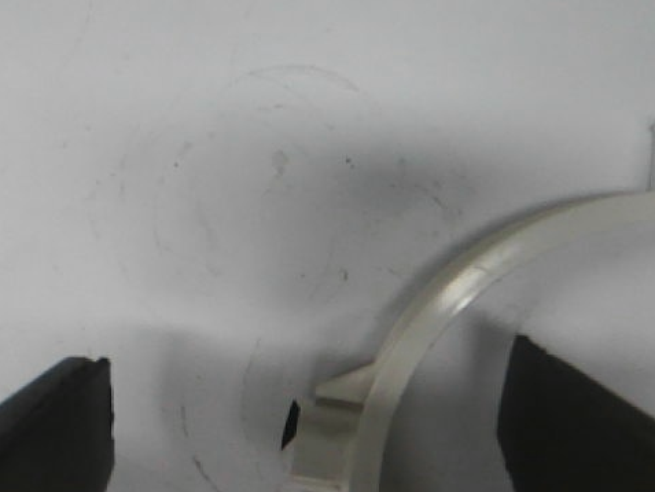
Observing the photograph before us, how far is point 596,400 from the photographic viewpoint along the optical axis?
0.095 m

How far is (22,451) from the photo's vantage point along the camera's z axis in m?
0.083

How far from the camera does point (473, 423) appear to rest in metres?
0.149

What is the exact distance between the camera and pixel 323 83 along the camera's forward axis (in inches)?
5.92

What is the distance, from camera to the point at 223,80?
151mm

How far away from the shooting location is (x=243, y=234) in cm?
15.1

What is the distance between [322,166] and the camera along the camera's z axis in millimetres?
150

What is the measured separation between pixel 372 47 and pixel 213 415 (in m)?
0.090

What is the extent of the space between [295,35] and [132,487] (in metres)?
0.108

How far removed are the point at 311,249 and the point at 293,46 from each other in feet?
0.150

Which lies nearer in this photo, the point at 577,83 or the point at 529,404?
the point at 529,404

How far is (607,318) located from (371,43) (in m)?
0.079

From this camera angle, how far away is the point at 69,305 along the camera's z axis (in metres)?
0.153

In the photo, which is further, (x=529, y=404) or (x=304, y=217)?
(x=304, y=217)

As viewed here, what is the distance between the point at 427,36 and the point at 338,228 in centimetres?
4.7

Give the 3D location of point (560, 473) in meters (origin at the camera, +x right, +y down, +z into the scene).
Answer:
(0.034, 0.033, 0.101)

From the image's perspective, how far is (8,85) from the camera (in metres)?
0.154

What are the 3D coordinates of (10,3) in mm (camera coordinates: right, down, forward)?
(-73, -56, 154)

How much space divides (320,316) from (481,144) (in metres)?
0.052

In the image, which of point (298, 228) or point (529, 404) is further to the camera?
point (298, 228)

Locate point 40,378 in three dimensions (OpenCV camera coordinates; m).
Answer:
(-0.043, 0.020, 0.101)
